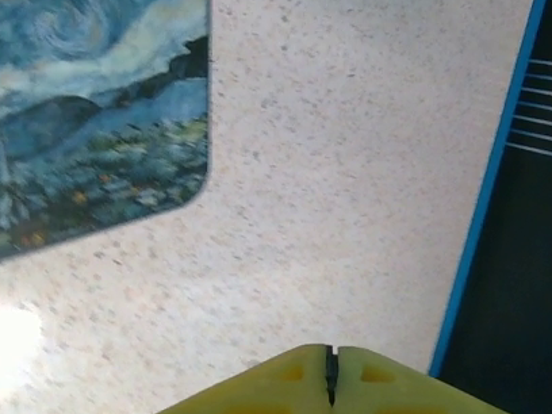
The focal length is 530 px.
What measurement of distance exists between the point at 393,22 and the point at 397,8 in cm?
1.1

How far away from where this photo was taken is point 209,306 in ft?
1.124

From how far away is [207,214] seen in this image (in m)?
0.318

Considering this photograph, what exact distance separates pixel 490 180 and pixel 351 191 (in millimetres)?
324

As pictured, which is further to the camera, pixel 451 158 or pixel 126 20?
pixel 451 158

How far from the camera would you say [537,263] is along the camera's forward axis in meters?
0.639

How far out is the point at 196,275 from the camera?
327 millimetres

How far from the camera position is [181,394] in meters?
0.349

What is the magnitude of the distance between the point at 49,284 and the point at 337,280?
24.5 centimetres

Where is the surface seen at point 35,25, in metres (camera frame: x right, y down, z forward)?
(-0.066, -0.050, 0.148)

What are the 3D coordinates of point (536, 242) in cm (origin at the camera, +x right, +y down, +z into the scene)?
(32.9, 4.6, 64.0)

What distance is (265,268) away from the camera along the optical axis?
372 mm

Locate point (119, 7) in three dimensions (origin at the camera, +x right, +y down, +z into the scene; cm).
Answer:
(-4.8, -6.1, 16.3)

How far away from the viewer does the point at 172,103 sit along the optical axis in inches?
7.37

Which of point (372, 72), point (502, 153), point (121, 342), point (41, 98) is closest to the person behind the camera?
point (41, 98)

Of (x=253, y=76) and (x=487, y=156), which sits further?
(x=487, y=156)

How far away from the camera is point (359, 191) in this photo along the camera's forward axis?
430 mm

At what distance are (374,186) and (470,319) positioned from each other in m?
0.354

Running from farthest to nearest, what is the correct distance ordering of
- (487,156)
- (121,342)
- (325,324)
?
(487,156)
(325,324)
(121,342)

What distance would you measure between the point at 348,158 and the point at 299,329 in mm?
141

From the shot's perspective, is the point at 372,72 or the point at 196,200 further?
the point at 372,72

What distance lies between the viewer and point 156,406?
335mm

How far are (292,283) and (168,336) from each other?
109mm
